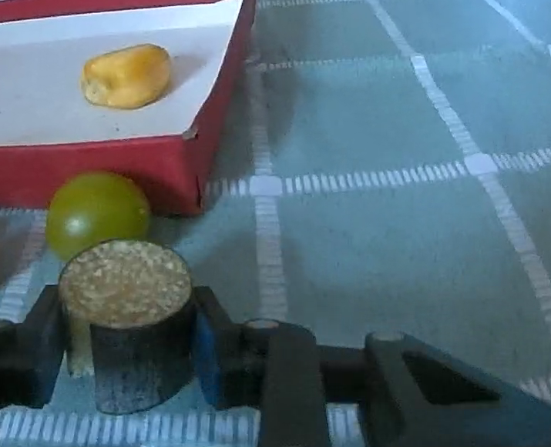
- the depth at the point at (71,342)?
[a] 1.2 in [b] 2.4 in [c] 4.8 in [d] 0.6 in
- [c] 4.8 in
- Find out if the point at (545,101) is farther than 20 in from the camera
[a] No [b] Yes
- [a] No
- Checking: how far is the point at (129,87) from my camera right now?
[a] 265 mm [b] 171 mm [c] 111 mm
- [a] 265 mm
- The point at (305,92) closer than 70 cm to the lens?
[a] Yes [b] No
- [a] Yes
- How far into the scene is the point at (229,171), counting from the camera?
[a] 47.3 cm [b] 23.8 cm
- [b] 23.8 cm
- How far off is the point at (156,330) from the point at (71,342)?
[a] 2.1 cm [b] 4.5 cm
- [a] 2.1 cm
